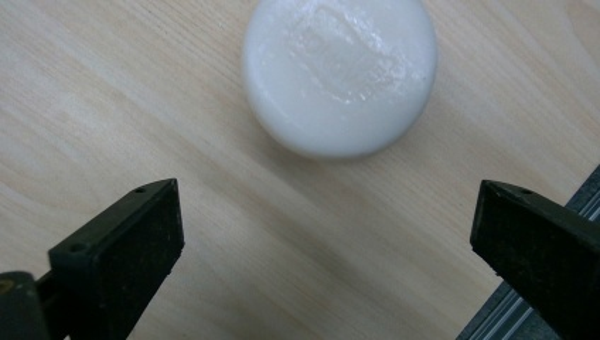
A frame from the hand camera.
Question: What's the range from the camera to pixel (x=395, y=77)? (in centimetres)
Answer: approximately 9.7 cm

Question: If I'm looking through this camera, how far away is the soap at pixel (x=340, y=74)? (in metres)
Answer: approximately 0.096 m

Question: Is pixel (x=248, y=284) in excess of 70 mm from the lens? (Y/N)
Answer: Y

